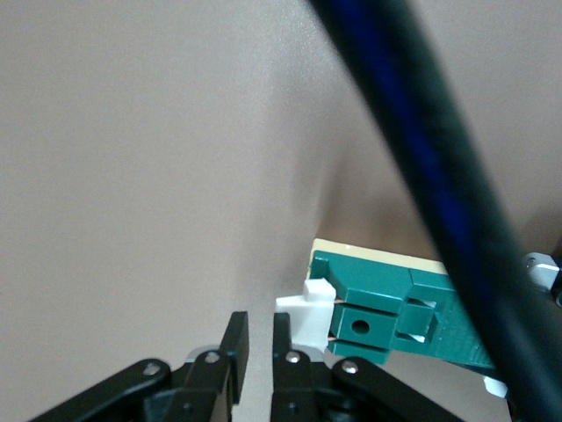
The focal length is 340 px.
### Please tell me the depth of the spot at pixel (95, 151) as seen from the camera. (Unit: millimeters)
Around 208 mm.

### Is the spot at pixel (289, 157) further back in the scene than the spot at pixel (398, 95)? Reply YES or NO.
YES.

### Distance between the spot at pixel (95, 151) and the spot at pixel (524, 192) please
(Unit: millimeters)
Around 243 mm.

### i need the depth for the spot at pixel (112, 29)
(Unit: millimeters)
Around 184 mm.

### Could you estimate how far the spot at pixel (524, 192) is from the camera in millimeters?
Around 172 mm.

### distance from camera to the spot at pixel (153, 54) in millimeters?
Around 184 mm.

### Depth estimate for the spot at pixel (142, 19), please. (Unit: millimeters)
Around 179 mm.

